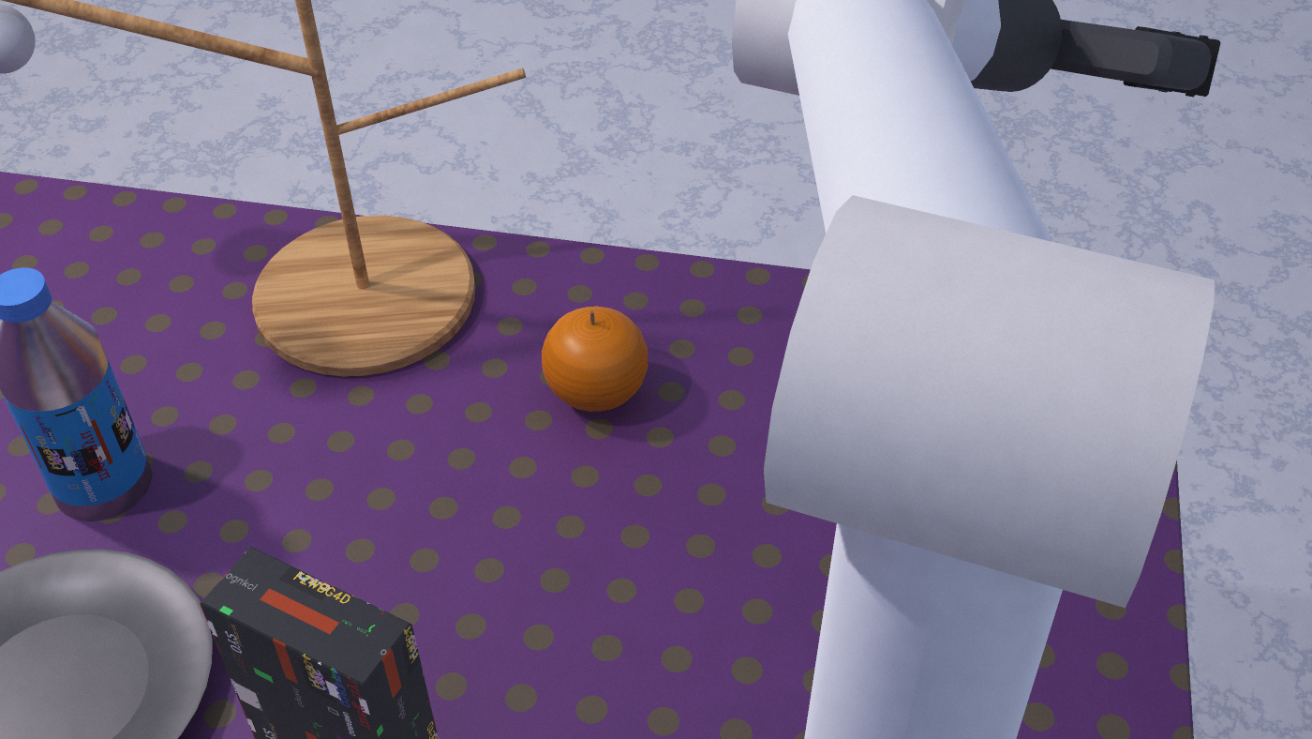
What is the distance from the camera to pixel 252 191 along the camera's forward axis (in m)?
2.121

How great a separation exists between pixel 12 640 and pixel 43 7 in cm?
36.0

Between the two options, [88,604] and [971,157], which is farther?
[88,604]

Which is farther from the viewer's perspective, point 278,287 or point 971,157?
point 278,287

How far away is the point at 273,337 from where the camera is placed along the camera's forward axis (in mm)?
1003

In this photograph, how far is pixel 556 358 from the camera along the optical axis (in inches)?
36.85

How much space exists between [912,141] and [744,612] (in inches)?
19.07

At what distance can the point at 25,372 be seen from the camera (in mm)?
826

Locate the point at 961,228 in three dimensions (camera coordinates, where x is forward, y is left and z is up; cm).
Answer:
(34.7, -7.1, 3.3)

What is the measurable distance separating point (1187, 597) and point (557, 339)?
0.980 meters

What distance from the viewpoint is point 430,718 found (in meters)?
0.704

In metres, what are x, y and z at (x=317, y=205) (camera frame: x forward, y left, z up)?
(2.098, 0.476, 0.230)

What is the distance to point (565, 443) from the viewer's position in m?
0.954

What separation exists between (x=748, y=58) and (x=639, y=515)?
35.6 cm

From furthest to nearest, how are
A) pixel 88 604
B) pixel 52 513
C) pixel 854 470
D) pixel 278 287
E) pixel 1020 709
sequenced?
pixel 278 287 → pixel 52 513 → pixel 88 604 → pixel 1020 709 → pixel 854 470

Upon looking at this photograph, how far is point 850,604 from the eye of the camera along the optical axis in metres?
0.387

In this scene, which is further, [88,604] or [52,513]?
[52,513]

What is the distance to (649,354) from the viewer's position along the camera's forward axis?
1007mm

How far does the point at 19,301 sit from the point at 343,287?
0.264m

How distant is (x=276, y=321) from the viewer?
1.013m

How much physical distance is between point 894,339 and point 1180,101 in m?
2.089

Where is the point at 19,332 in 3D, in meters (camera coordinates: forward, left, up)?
(0.818, 0.348, 0.020)

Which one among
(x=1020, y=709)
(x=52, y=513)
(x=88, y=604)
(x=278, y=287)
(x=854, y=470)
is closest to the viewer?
(x=854, y=470)
